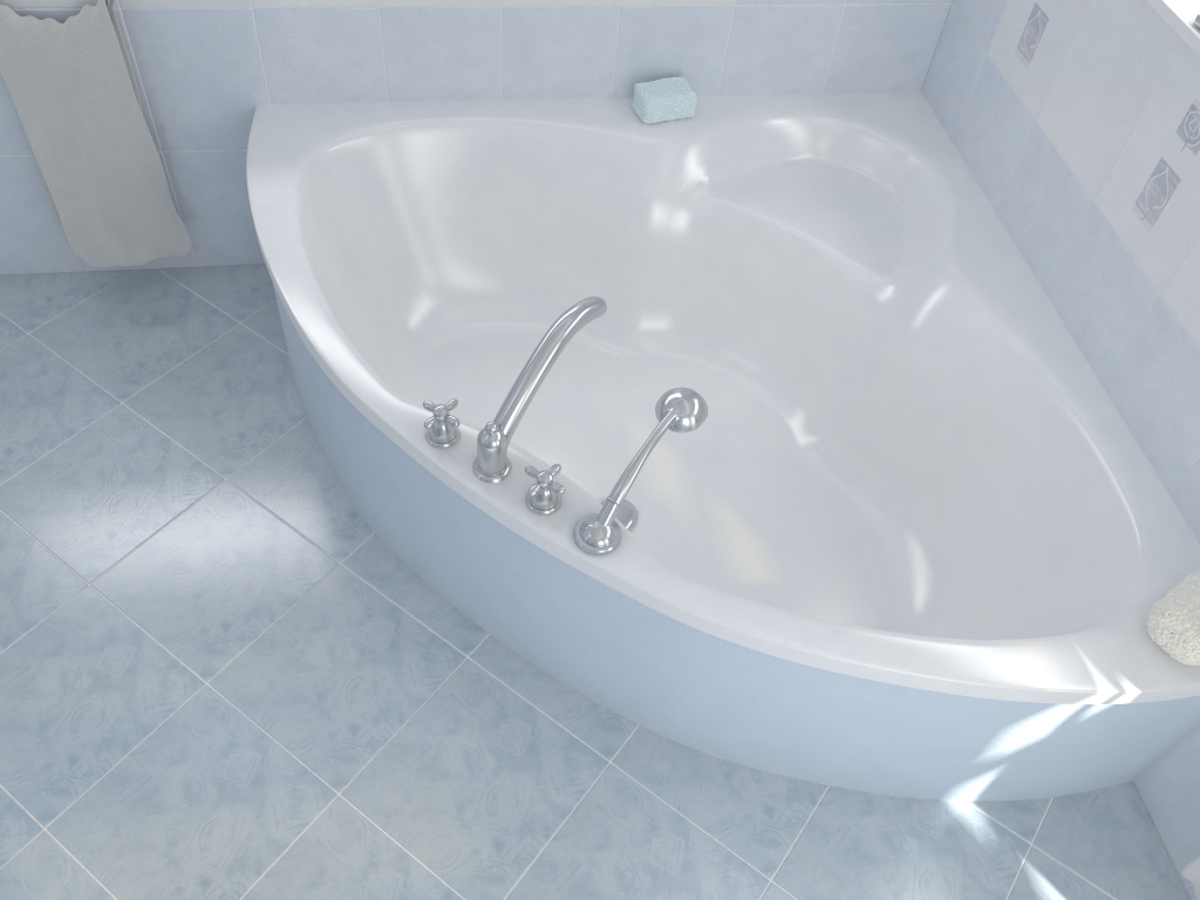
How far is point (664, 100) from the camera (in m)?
2.314
